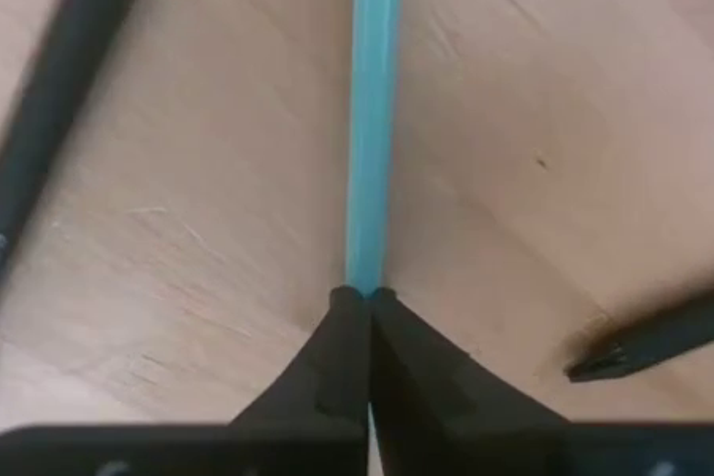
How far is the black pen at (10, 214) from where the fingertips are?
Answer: ~2.9 in
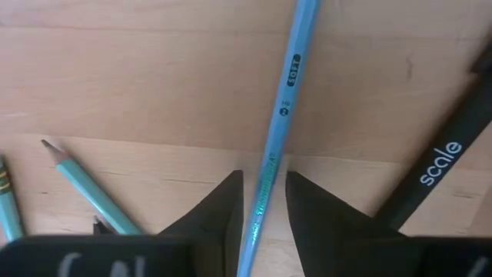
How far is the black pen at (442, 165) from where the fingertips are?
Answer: ~2.5 in
